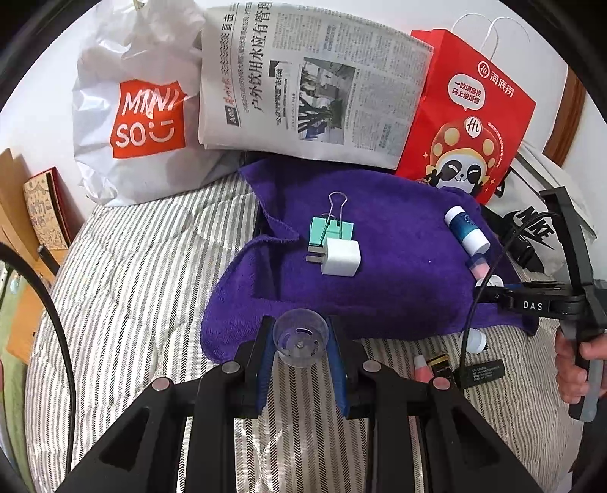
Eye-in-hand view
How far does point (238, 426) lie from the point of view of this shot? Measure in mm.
123
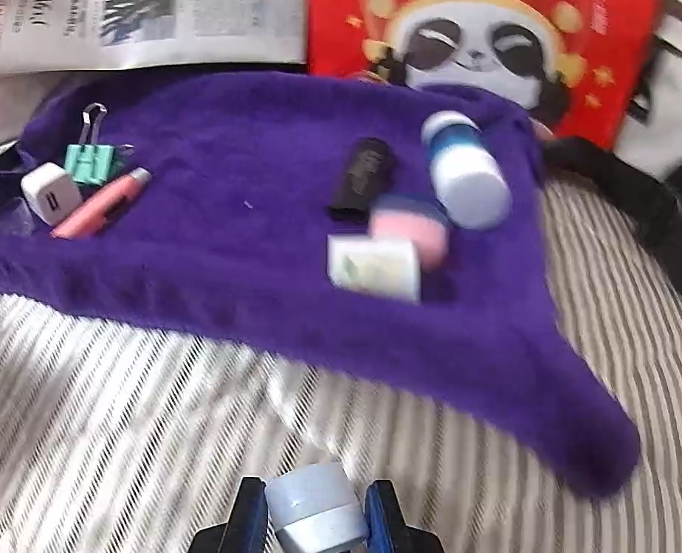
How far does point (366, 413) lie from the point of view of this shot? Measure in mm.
153
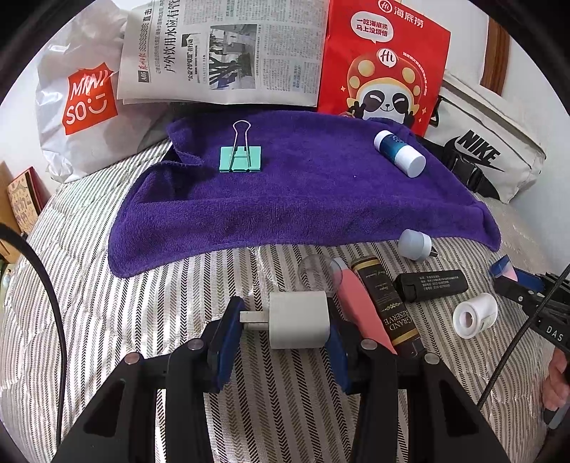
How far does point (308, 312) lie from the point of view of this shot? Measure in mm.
95
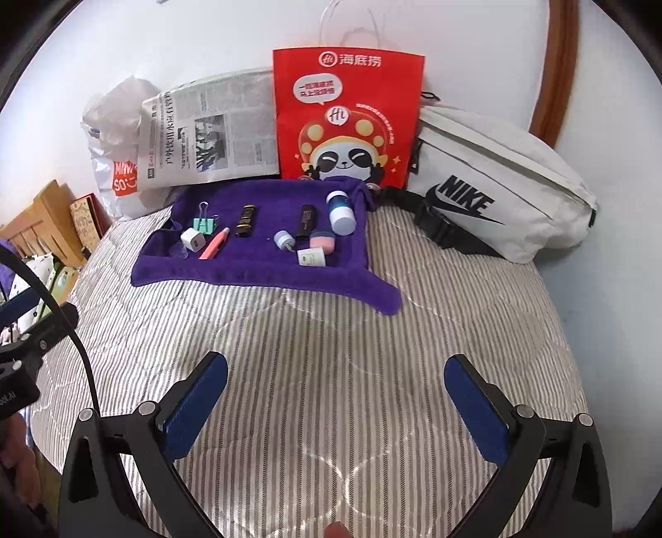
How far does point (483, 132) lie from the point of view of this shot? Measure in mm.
287
